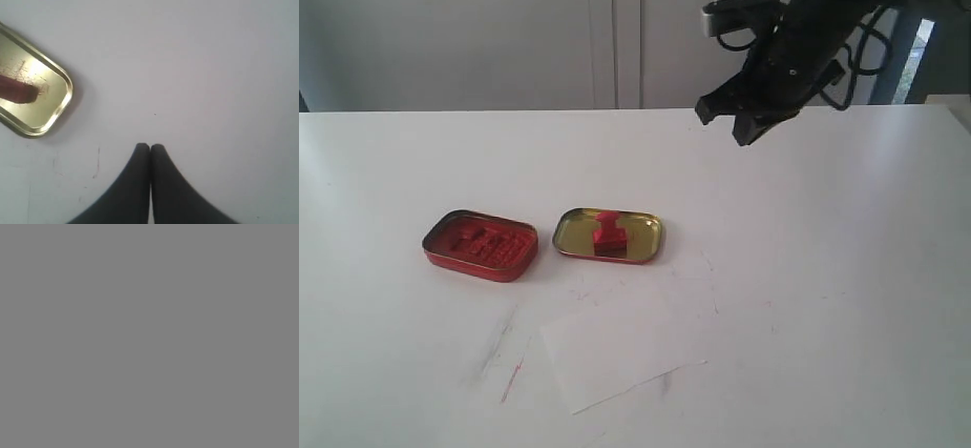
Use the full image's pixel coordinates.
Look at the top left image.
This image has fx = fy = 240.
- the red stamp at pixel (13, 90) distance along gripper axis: 15.1 cm
